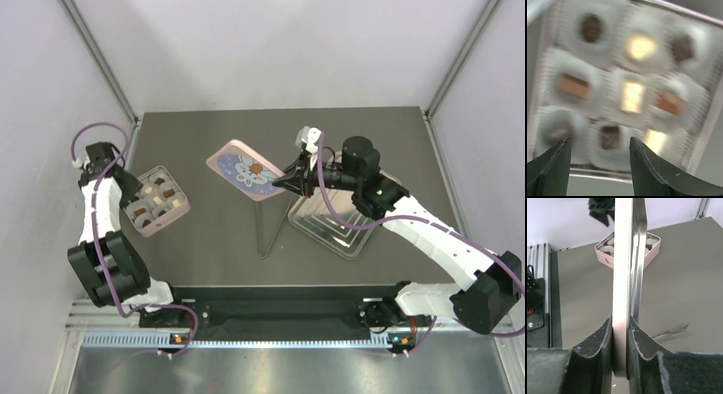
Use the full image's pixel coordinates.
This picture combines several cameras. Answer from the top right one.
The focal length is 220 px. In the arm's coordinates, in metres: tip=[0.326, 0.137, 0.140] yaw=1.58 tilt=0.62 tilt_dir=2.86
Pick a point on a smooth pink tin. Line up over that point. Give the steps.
Smooth pink tin: at (601, 172)
Spot straight below the gripper: (582, 106)
Offset right in the image ≈ 0.019 m
Offset up in the image ≈ -0.081 m
Image right, in the arm's axes = (cos(yaw), sin(yaw)) = (cos(1.58), sin(1.58)) = (-0.009, 1.000)
Image up, in the arm's axes = (-sin(yaw), cos(yaw)) = (-1.000, -0.009)
Move = offset right * image right + offset up * image up = 0.019 * (-0.009, 1.000) + (-0.081) * (-1.000, -0.009) = (0.081, 0.020) m
Target = tip + move = (0.326, 0.137) + (0.081, 0.020) = (0.407, 0.157) m
Distance to move = sqrt(0.081^2 + 0.020^2) = 0.083 m
Already lined up (within 0.02 m)? 0.083 >= 0.02, so no
